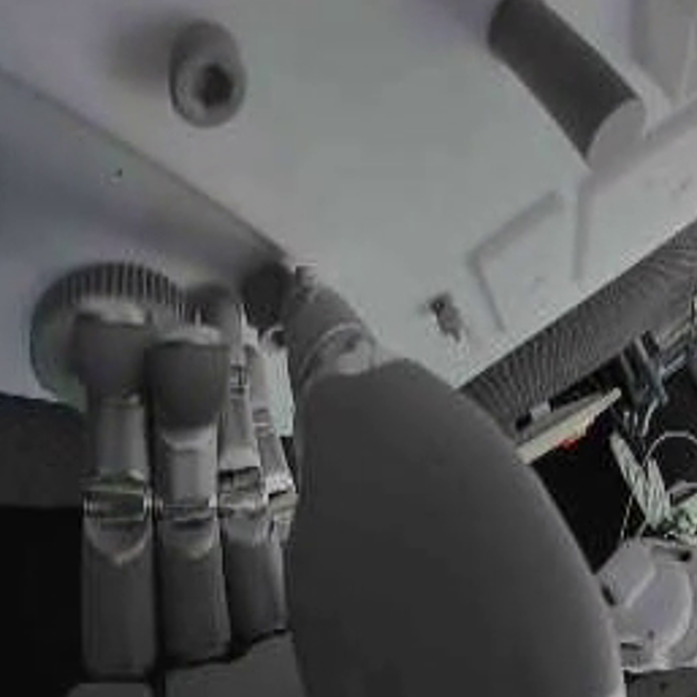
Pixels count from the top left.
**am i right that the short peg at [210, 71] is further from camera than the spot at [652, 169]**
No.

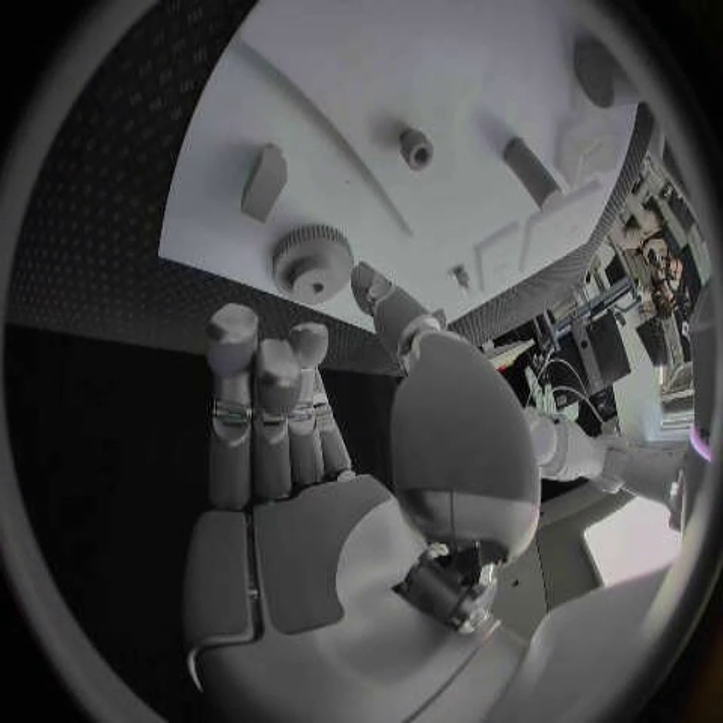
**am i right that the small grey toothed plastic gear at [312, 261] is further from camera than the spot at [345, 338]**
No.

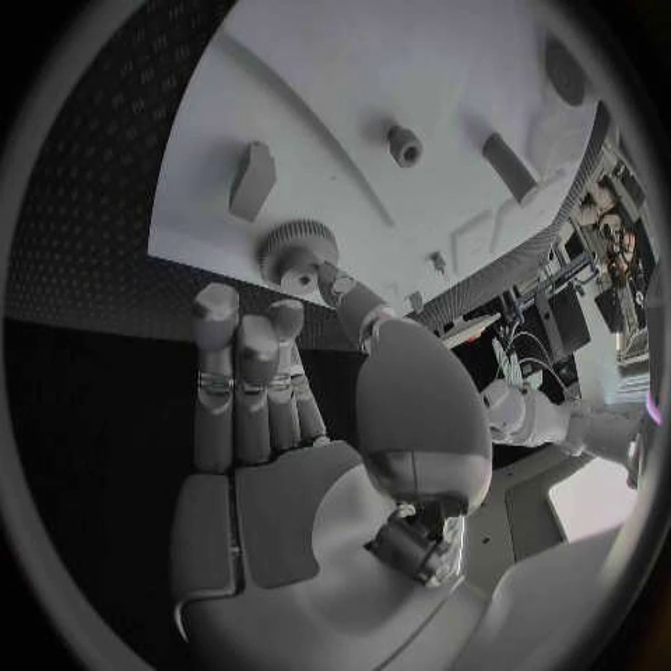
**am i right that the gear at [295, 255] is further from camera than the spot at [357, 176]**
Yes.

